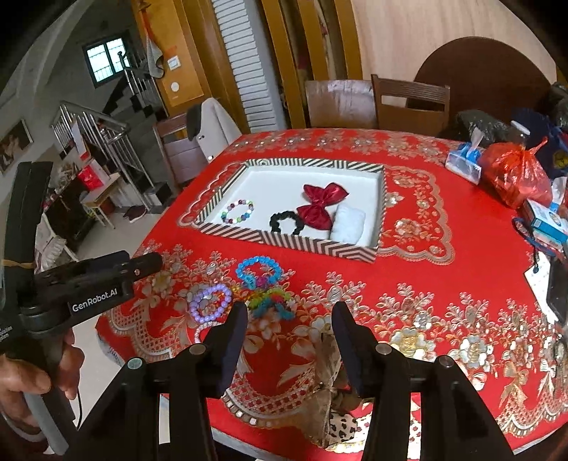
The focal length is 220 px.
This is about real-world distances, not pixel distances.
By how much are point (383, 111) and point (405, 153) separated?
483mm

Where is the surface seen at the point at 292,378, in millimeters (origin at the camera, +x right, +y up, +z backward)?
(7, -149, -228)

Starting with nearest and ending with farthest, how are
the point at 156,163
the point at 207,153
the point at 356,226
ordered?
the point at 356,226
the point at 207,153
the point at 156,163

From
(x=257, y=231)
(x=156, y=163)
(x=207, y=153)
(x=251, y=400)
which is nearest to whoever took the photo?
(x=251, y=400)

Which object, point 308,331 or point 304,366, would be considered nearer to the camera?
point 304,366

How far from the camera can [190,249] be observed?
400 millimetres

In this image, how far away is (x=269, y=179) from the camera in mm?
493

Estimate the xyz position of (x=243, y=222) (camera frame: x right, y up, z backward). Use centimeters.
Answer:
(-8.3, 5.7, -41.3)

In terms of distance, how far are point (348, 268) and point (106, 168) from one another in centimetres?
297.4

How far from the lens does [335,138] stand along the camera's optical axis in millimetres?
601

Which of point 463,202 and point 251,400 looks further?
point 463,202

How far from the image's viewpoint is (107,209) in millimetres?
2335

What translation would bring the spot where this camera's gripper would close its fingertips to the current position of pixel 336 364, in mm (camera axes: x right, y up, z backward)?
(50, -80, -72)

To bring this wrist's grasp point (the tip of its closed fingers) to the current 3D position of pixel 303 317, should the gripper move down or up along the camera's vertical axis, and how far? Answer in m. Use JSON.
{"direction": "down", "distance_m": 0.048}

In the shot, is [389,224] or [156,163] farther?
[156,163]

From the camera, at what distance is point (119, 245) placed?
1.82 metres

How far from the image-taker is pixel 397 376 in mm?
62

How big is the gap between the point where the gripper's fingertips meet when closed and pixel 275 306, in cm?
16.5

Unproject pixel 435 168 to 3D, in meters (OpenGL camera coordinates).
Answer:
(0.376, 0.210, -0.431)

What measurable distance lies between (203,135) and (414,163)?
956mm

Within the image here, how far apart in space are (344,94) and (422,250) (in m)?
0.95

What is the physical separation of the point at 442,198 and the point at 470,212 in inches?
2.81

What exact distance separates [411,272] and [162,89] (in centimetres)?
158.8

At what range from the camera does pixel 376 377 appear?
68 mm

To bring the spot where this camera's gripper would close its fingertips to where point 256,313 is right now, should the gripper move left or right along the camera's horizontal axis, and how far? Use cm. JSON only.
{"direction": "left", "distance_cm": 4.2}

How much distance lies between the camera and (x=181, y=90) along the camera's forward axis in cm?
94.3

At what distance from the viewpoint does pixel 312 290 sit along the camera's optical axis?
0.30m
